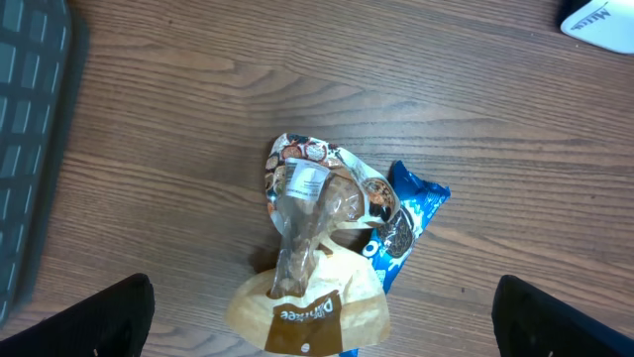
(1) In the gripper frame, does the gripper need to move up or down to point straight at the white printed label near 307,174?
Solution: Down
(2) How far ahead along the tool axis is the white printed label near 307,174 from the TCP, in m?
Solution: About 0.193 m
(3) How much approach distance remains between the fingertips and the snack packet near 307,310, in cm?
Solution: About 13.9 cm
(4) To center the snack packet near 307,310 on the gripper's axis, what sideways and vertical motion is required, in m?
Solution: Left: 0.010 m; down: 0.163 m
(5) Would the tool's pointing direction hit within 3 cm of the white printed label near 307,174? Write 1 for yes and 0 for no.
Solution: 0
